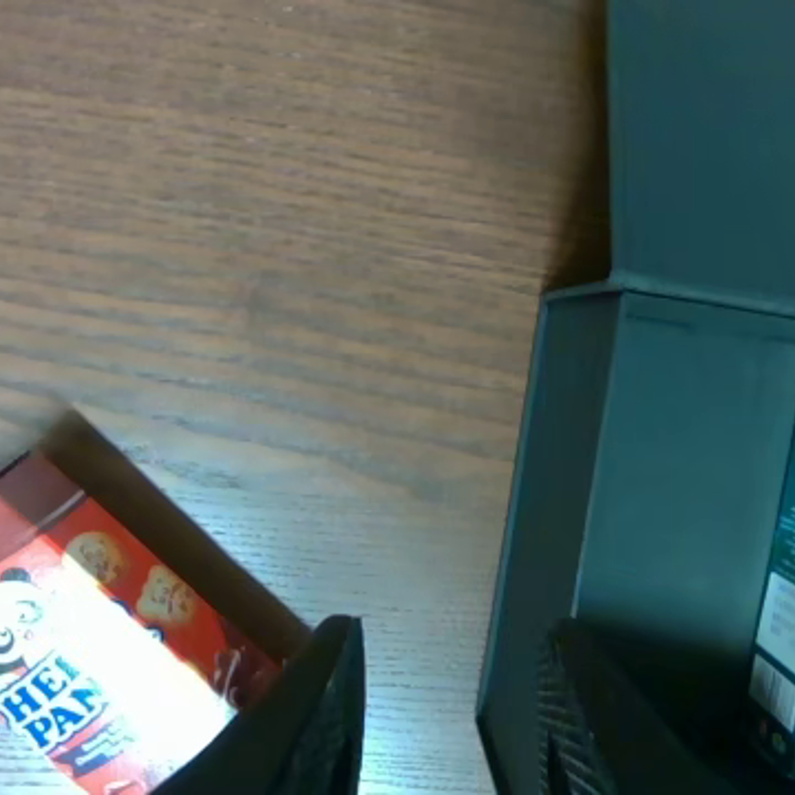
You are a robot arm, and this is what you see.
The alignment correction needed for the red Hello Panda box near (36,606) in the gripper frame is 135 millimeters to the left and 94 millimeters down.
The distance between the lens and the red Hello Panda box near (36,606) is 236 millimeters.
